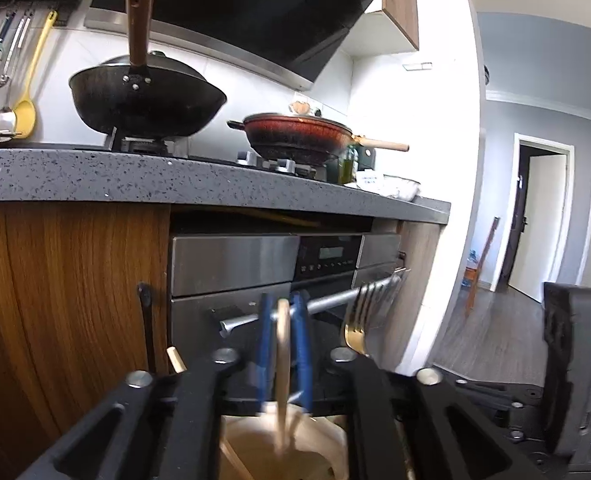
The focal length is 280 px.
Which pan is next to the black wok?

A red pan with a lid is next to the black wok.

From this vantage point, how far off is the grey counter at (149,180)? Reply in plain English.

I'd estimate 222 mm.

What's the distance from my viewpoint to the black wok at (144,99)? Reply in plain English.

Close to 362 mm.

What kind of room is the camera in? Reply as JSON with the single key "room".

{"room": "kitchen"}

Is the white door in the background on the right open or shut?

The white door is open.

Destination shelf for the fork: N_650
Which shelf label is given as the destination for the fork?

The fork should go to shelf N_650.

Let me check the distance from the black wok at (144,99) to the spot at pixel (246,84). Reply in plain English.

~618 mm

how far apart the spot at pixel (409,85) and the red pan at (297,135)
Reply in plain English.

I'd say 785 mm.

